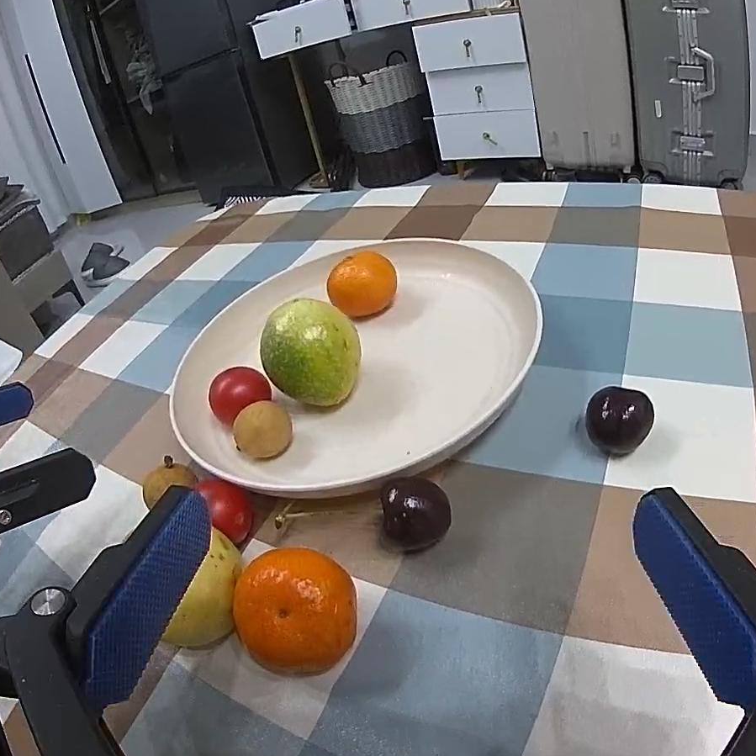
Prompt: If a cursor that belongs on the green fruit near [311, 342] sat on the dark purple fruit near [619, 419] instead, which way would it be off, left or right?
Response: right

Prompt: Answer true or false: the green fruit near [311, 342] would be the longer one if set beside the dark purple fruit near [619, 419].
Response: true

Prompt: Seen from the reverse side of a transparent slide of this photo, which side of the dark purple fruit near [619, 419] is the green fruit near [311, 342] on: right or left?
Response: right

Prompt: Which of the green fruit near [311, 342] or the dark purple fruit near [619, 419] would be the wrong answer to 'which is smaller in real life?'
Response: the green fruit

